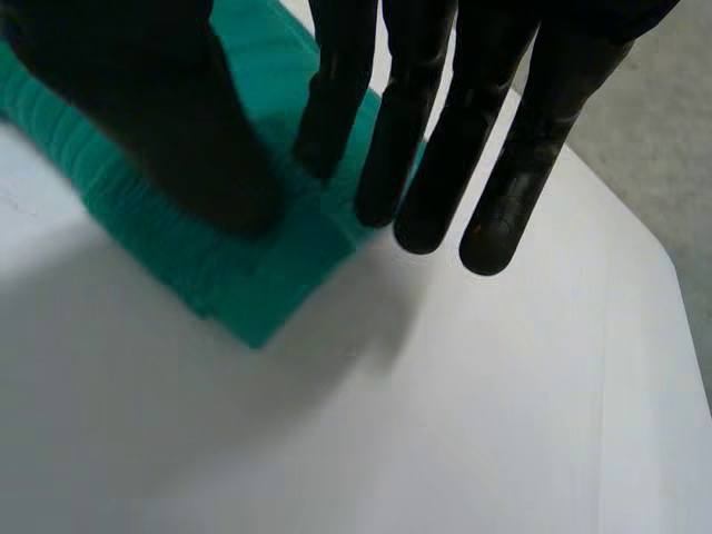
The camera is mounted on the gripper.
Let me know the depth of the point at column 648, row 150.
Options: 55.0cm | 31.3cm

55.0cm

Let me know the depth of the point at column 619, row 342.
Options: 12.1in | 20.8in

12.1in

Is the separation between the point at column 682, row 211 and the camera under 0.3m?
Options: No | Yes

No

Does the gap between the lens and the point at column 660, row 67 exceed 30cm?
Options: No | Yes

Yes

